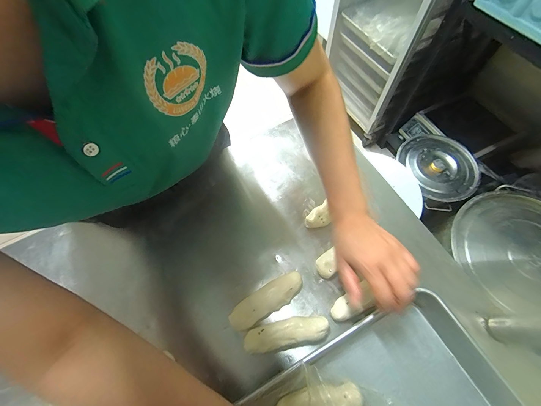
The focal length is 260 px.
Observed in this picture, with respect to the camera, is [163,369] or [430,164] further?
[430,164]

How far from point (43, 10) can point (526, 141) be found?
165.4 cm

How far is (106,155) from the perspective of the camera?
20.6cm

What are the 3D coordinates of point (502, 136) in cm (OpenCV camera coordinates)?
(113.1, -32.4, 124.4)

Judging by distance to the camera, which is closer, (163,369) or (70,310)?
(70,310)

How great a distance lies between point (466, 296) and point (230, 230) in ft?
1.335

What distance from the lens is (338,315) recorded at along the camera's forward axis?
386mm

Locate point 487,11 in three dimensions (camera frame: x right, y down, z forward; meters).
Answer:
(0.663, -0.585, 0.781)

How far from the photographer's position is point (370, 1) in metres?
1.043

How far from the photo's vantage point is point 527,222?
0.825 meters

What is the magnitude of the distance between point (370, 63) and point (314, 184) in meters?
0.976

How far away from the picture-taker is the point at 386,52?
3.459ft

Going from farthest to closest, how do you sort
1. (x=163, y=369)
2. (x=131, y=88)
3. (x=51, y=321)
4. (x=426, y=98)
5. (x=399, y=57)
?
(x=426, y=98), (x=399, y=57), (x=163, y=369), (x=51, y=321), (x=131, y=88)

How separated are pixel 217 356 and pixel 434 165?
1.032m

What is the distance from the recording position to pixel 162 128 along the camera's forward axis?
0.698ft

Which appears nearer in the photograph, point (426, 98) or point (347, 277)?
point (347, 277)

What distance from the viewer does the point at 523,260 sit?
802mm

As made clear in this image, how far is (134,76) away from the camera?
17.6 cm

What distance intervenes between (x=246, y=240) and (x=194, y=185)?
0.153 metres

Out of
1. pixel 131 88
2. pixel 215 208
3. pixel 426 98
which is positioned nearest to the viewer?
pixel 131 88

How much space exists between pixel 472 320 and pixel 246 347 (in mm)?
355

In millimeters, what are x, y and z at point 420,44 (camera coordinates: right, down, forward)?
(610, -644, 1039)

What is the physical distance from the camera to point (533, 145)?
45.20 inches
